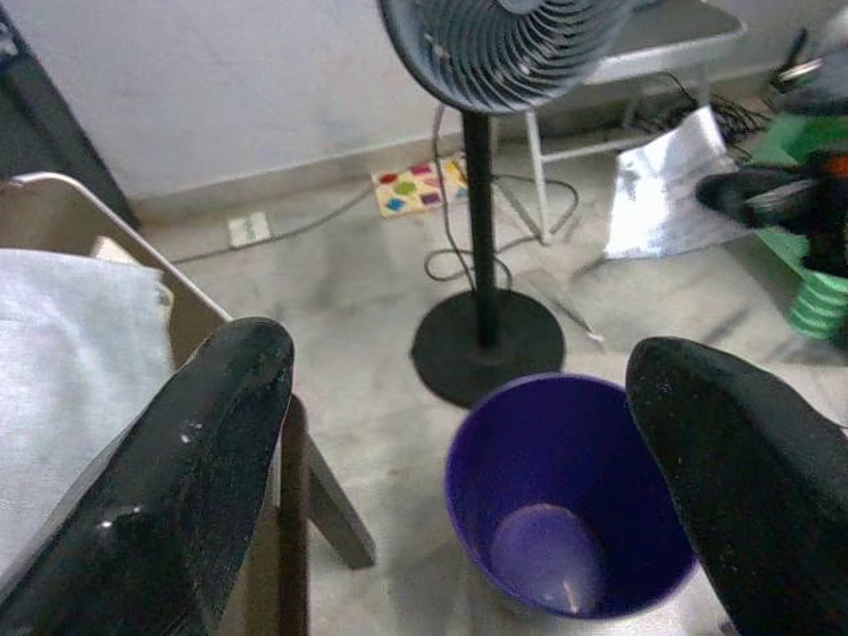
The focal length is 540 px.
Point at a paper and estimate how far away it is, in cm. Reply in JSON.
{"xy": [657, 219], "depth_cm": 33.9}
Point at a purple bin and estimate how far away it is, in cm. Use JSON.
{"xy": [561, 509], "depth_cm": 82.3}
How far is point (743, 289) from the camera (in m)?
1.078
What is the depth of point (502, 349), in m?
1.015
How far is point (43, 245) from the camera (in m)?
0.255
